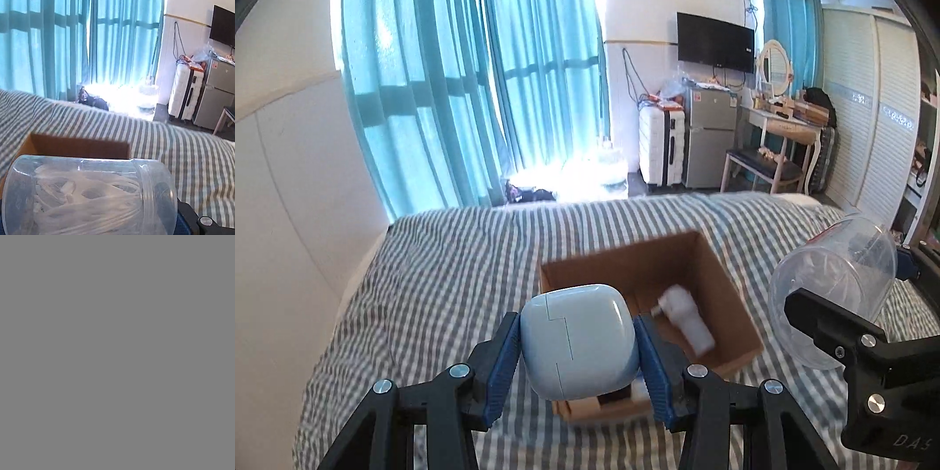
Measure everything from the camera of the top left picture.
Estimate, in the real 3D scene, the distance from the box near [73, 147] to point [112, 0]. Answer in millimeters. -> 2200 mm
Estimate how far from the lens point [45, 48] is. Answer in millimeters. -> 1338 mm
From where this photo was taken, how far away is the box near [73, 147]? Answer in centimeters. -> 36.2 cm
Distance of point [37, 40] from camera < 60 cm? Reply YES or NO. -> NO
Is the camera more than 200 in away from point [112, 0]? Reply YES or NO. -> NO
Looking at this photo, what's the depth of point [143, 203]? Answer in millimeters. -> 77 mm
